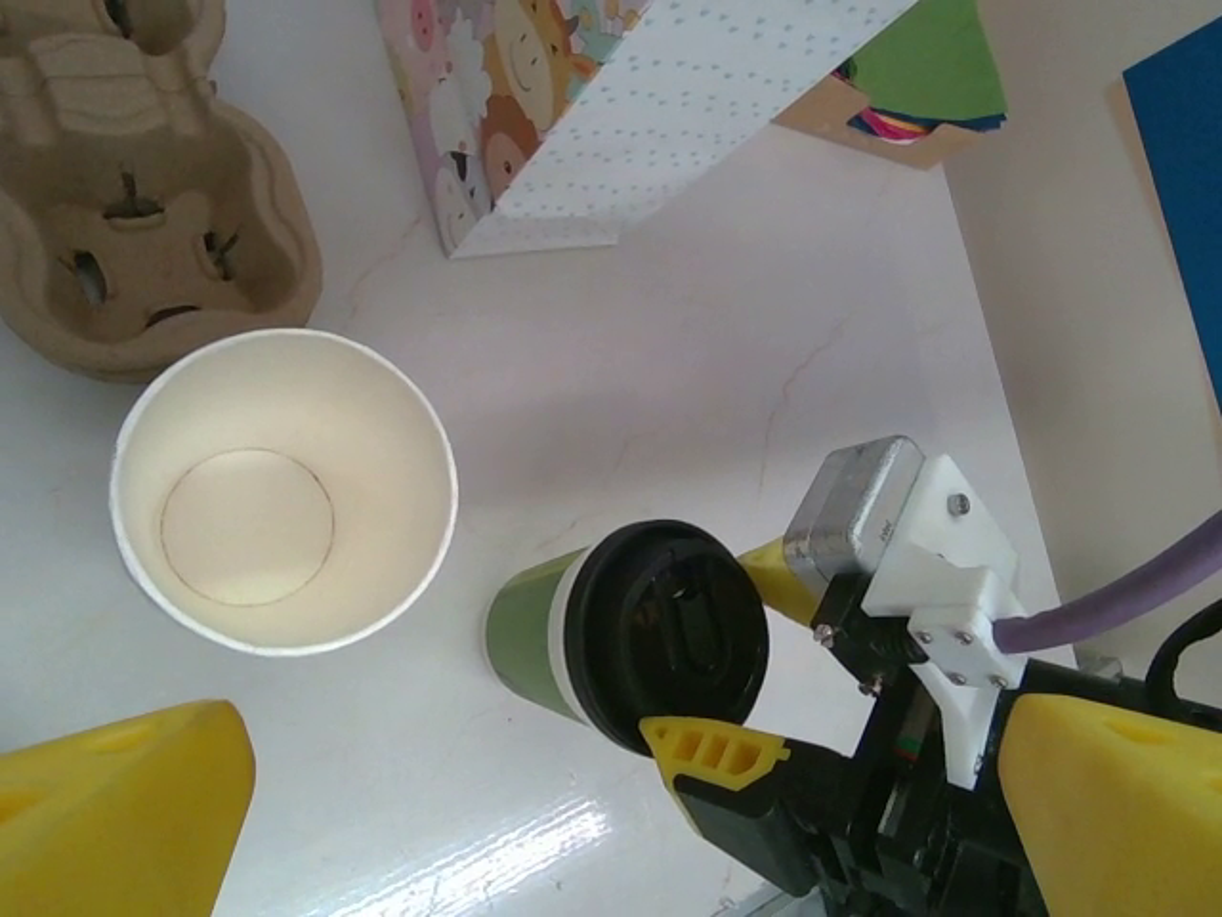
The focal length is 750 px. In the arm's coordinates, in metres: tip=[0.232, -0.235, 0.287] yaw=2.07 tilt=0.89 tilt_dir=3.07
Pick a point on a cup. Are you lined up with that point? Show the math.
Cup: pixel (287, 482)
Where the gripper would land if lowered straight down: (270, 686)
Gap right in the image ≈ -0.008 m, ignoring height (the point only appears right of the landing spot because of the viewpoint)
Gap up in the image ≈ 0.077 m
Image right, in the arm's axes = (cos(yaw), sin(yaw)) = (cos(2.07), sin(2.07)) = (-0.479, 0.878)
Image up, in the arm's axes = (-sin(yaw), cos(yaw)) = (-0.878, -0.479)
Move = gap right * image right + gap up * image up = -0.008 * (-0.479, 0.878) + 0.077 * (-0.878, -0.479) = (-0.064, -0.044) m
Goal = tip + move = (0.232, -0.235) + (-0.064, -0.044) = (0.168, -0.279) m
Distance to move = sqrt((-0.064)^2 + (-0.044)^2) = 0.078 m
Lined up (within 0.02 m)? 0.078 >= 0.02, so no
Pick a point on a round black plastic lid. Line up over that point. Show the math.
Round black plastic lid: pixel (663, 621)
Where the gripper would land if lowered straight down: (270, 686)
Gap right in the image ≈ 0.107 m
Gap up in the image ≈ 0.023 m
Image right, in the arm's axes = (cos(yaw), sin(yaw)) = (cos(2.07), sin(2.07)) = (-0.479, 0.878)
Image up, in the arm's axes = (-sin(yaw), cos(yaw)) = (-0.878, -0.479)
Move = gap right * image right + gap up * image up = 0.107 * (-0.479, 0.878) + 0.023 * (-0.878, -0.479) = (-0.071, 0.083) m
Goal = tip + move = (0.232, -0.235) + (-0.071, 0.083) = (0.161, -0.152) m
Distance to move = sqrt((-0.071)^2 + 0.083^2) = 0.109 m
Lined up before moving (within 0.02 m)? 0.109 >= 0.02, so no
